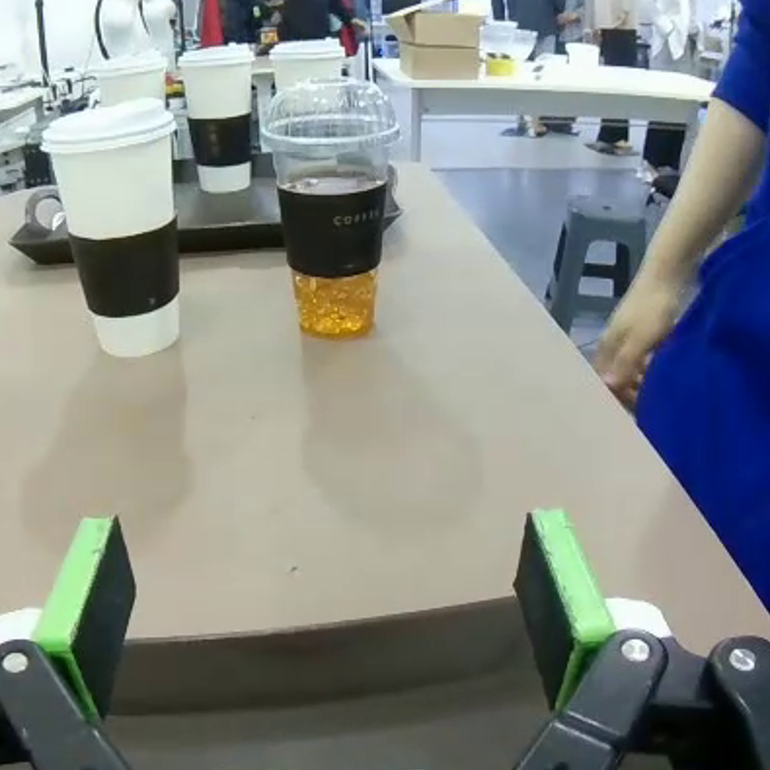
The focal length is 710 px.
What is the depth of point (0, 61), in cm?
225.4
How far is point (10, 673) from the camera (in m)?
0.085
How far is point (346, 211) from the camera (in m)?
0.449
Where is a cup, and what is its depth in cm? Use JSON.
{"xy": [110, 149], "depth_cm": 40.9}
